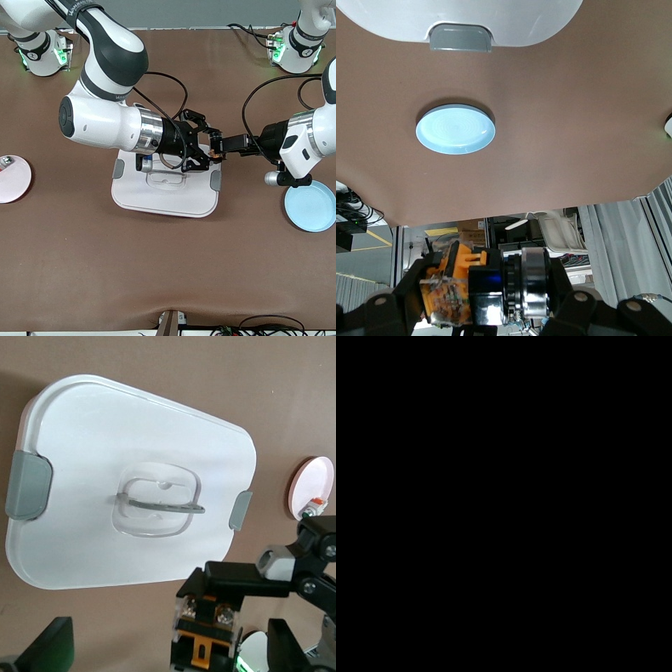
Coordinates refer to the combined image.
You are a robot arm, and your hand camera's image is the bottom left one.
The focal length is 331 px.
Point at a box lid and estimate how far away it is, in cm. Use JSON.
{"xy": [128, 430], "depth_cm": 35.5}
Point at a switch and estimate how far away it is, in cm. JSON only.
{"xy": [207, 641], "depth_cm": 16.1}
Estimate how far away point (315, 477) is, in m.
0.874
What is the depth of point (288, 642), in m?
0.125
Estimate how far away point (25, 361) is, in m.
0.407
